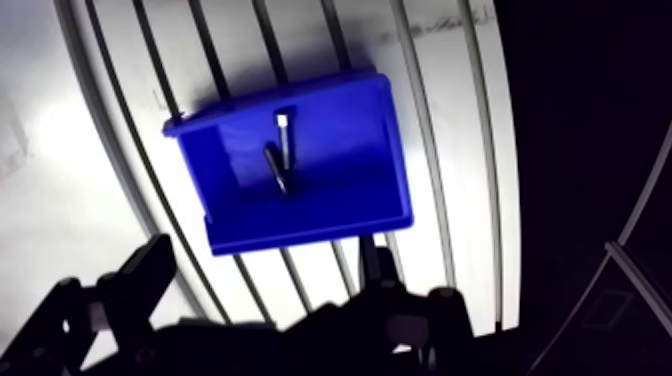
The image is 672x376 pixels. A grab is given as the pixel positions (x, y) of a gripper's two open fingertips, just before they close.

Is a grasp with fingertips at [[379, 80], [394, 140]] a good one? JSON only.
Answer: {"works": false, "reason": "too_narrow"}

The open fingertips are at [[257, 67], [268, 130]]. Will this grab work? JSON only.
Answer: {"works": true}

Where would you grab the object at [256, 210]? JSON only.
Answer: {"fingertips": [[311, 183], [392, 236]]}

